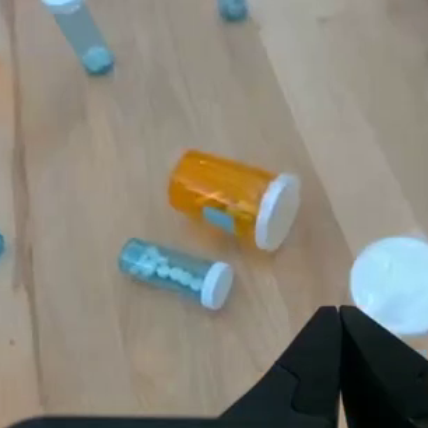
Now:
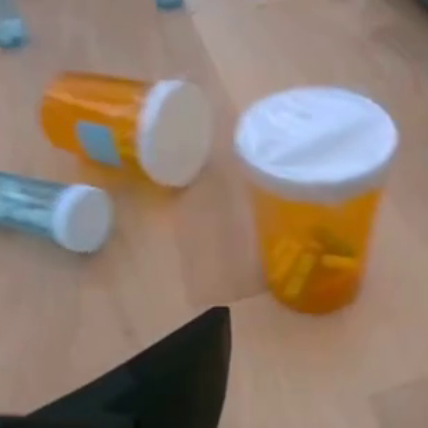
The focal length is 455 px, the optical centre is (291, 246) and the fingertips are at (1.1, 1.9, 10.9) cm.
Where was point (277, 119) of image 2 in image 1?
[375, 269]
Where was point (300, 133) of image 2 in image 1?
[391, 286]
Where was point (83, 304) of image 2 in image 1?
[223, 347]
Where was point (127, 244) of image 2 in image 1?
[245, 296]
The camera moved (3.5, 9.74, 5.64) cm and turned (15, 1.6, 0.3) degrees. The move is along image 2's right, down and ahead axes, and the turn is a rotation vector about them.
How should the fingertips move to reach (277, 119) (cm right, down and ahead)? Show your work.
In image 1: (375, 269)
Lens distortion: small
Corrected for the turn = (375, 269) rotated by (-15, -1.6, -0.3) degrees = (366, 392)
Shift in y = 392 - 119 = 273 px
Pixels from centre = 392 - 246 = 146 px
Depth = (focal length * move down - pixels from centre * move ahead) / shift = (455 * 9.74 - 146 * 5.64) / 273 = (4431.7 - 823.44) / 273 = 3608.26 / 273 = 13.2 cm
Right of the camera = (x - centre x) * depth / focal length = (277 - 291) * 13.2 / 455 = -0.4 cm
Down from the camera = (y - centre y) * depth / focal length = (119 - 246) * 13.2 / 455 = -3.7 cm
From the fingertips = (right, down, depth) - fingertips = (-0.4, -3.7, 13.2) - (1.1, 1.9, 10.9) = (-1.5, -5.6, 2.3) cm
Between the fingers? no
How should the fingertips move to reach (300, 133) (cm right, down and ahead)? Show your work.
In image 1: (391, 286)
Lens distortion: small
Corrected for the turn = (391, 286) rotated by (-15, -1.6, -0.3) degrees = (384, 411)
Shift in y = 411 - 133 = 278 px
Pixels from centre = 411 - 246 = 165 px
Depth = (focal length * move down - pixels from centre * move ahead) / shift = (455 * 9.74 - 165 * 5.64) / 278 = (4431.7 - 930.6) / 278 = 3501.1 / 278 = 12.6 cm
Right of the camera = (x - centre x) * depth / focal length = (300 - 291) * 12.6 / 455 = 0.2 cm
Down from the camera = (y - centre y) * depth / focal length = (133 - 246) * 12.6 / 455 = -3.1 cm
From the fingertips = (right, down, depth) - fingertips = (0.2, -3.1, 12.6) - (1.1, 1.9, 10.9) = (-0.9, -5.0, 1.7) cm
Between the fingers? no
